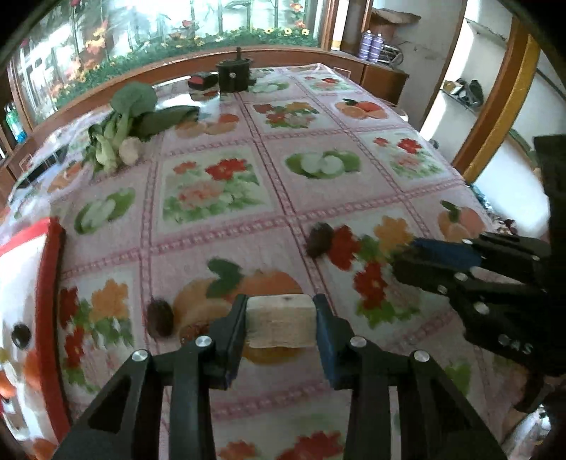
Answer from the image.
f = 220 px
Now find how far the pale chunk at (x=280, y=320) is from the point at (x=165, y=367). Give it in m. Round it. Approximately 0.06 metres.
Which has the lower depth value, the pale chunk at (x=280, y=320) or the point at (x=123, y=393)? The point at (x=123, y=393).
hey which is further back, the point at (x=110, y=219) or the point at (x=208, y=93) The point at (x=208, y=93).
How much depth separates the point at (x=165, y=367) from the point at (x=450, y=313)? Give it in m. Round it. Approximately 0.07 metres.
